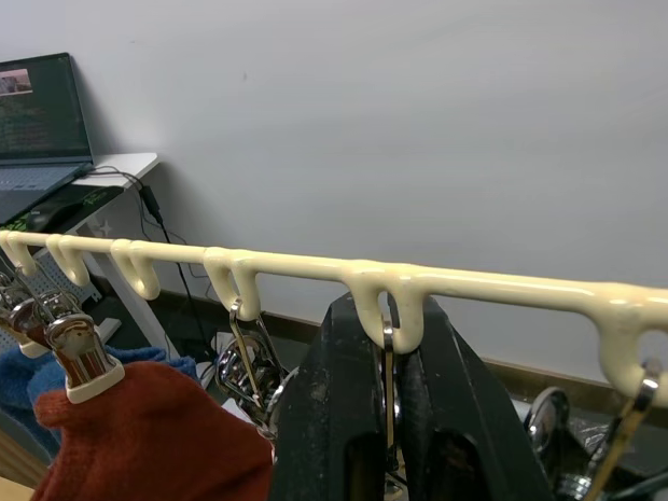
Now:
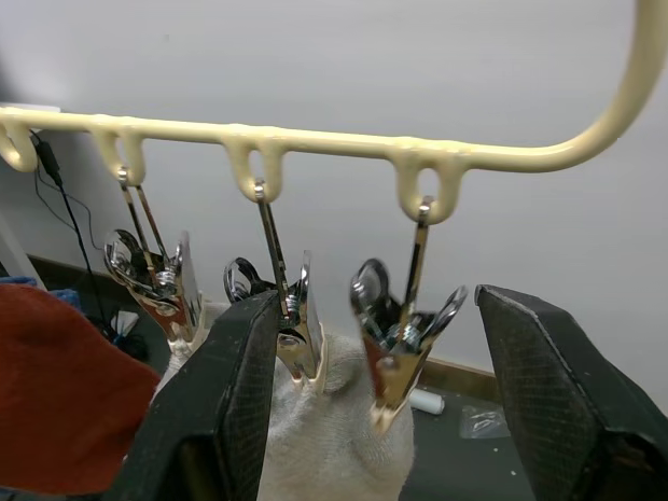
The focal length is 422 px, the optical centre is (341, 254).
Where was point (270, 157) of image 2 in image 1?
moved
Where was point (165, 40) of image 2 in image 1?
[242, 79]
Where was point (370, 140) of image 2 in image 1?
moved
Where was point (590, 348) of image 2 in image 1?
on the gripper
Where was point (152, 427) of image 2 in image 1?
on the gripper
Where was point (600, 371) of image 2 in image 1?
on the gripper
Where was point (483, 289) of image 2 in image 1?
on the gripper
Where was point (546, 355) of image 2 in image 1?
on the gripper
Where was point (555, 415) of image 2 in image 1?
on the gripper
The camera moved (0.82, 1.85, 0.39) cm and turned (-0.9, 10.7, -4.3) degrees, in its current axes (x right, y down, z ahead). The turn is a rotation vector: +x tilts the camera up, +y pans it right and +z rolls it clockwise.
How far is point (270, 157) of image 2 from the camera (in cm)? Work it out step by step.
Same point in image 1: it moved, so can't triangulate
Estimated depth ≈ 13.7 cm
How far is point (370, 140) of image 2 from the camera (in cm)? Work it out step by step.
Same point in image 1: it moved, so can't triangulate
Estimated depth ≈ 12.4 cm
